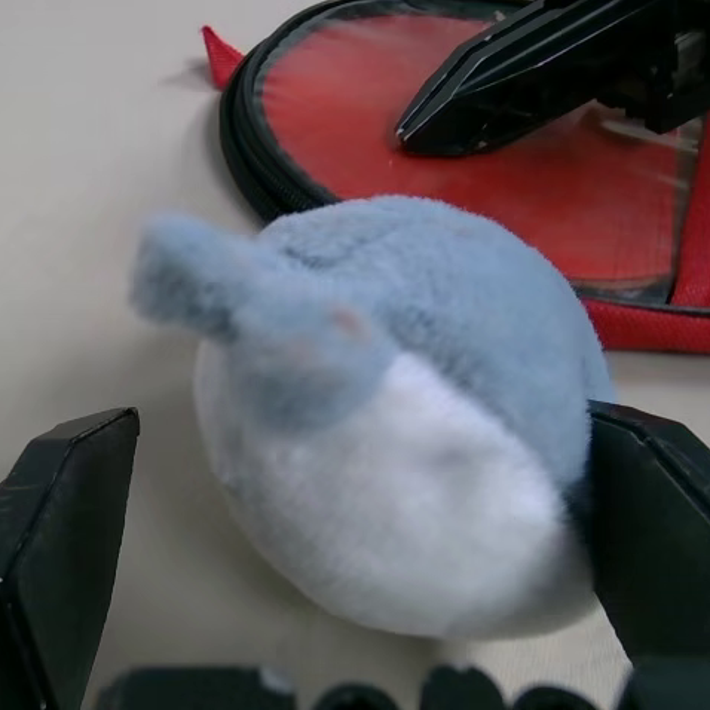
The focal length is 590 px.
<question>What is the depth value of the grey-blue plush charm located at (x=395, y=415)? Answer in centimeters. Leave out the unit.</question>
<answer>7.4</answer>
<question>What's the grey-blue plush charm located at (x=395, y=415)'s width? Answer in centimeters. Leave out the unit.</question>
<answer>5.7</answer>
